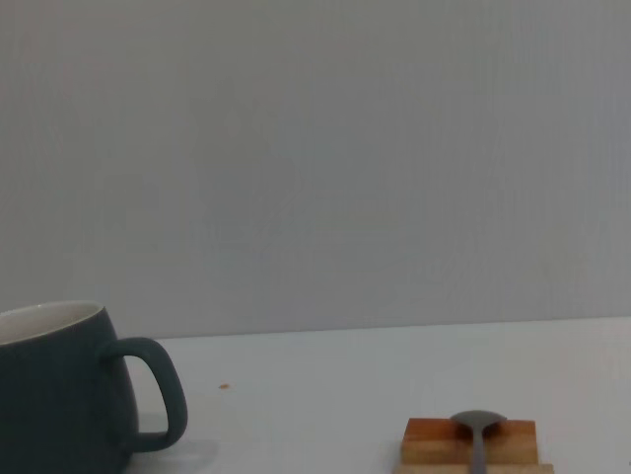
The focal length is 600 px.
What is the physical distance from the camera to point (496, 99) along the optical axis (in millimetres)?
456

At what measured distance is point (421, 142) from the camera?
0.472 meters

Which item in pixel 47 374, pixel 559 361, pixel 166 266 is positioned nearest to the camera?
pixel 47 374

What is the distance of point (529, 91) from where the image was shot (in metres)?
0.451

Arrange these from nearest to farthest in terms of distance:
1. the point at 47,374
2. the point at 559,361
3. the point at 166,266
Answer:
the point at 47,374 < the point at 559,361 < the point at 166,266

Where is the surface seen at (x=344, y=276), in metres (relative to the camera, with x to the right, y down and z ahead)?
(0.019, 0.032, 0.511)

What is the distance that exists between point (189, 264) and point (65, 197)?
12.8cm

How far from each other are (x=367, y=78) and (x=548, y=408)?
0.883ft

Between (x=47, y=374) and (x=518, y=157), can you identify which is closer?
(x=47, y=374)

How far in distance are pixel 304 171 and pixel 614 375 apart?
0.883 ft

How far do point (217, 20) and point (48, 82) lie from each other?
158 mm

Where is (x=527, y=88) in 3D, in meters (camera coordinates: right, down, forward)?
(0.154, -0.112, 0.450)

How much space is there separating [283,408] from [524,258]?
0.231 metres

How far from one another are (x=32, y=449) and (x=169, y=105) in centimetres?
30.1

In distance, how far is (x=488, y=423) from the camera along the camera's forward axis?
0.948ft

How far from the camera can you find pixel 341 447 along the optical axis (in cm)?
32.3

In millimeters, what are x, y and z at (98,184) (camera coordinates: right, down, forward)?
(-199, -48, 533)

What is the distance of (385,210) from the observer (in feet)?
1.611

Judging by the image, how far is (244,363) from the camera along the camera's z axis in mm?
467

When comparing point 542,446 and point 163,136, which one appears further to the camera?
point 163,136

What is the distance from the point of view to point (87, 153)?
1.717 feet

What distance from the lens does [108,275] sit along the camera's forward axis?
1.846ft

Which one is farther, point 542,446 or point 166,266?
point 166,266
